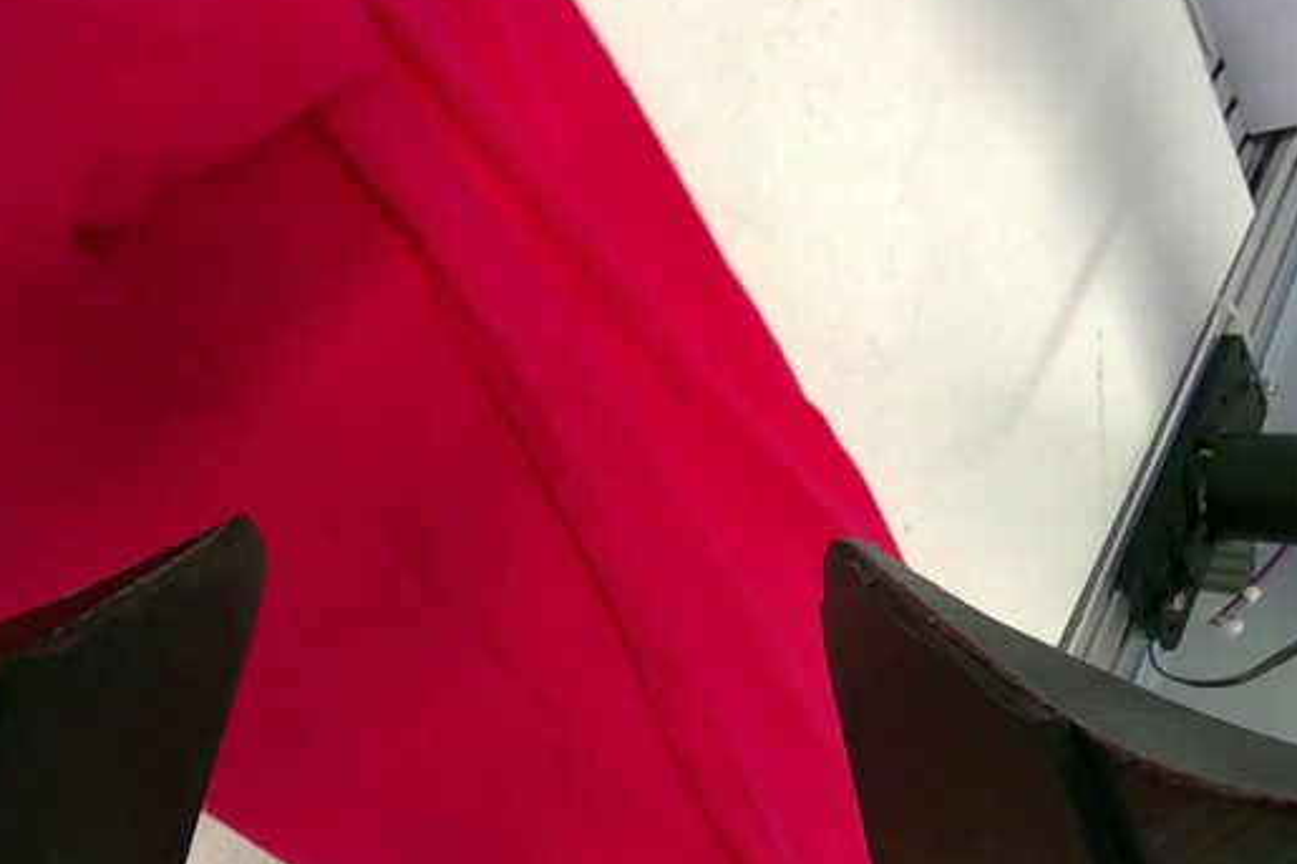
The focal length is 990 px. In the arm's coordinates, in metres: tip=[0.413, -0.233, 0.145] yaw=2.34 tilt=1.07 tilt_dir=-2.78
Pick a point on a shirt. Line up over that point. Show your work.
Shirt: at (280, 202)
Going straight down, the gripper lands at: (275, 520)
Gap right in the picture ≈ -0.001 m
Gap up in the picture ≈ 0.081 m
Picture right, in the arm's axes = (cos(yaw), sin(yaw)) = (cos(2.34), sin(2.34)) = (-0.696, 0.718)
Picture up, in the arm's axes = (-sin(yaw), cos(yaw)) = (-0.718, -0.696)
Move = gap right * picture right + gap up * picture up = -0.001 * (-0.696, 0.718) + 0.081 * (-0.718, -0.696) = (-0.057, -0.057) m
Target = tip + move = (0.413, -0.233) + (-0.057, -0.057) = (0.356, -0.290) m
Distance to move = sqrt((-0.057)^2 + (-0.057)^2) = 0.081 m
Lined up already (within 0.02 m)? 0.081 >= 0.02, so no
